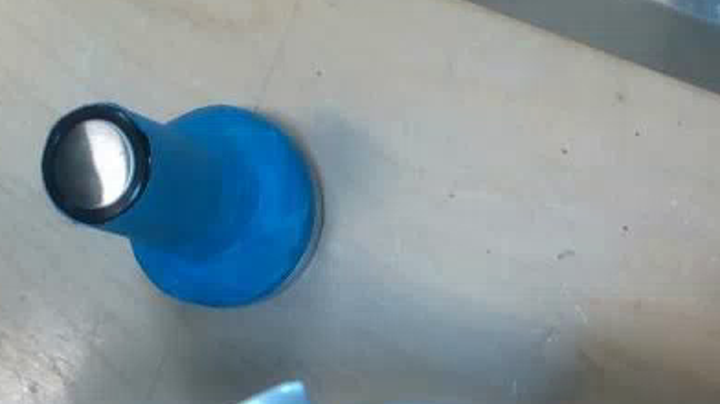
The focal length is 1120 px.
Which way should the blue tamper be pushed to move it toward the middle of the photo, right or left?
right
To tow the blue tamper closer to the centre of the photo, which side of it should the rope be tied to, left or right?
right
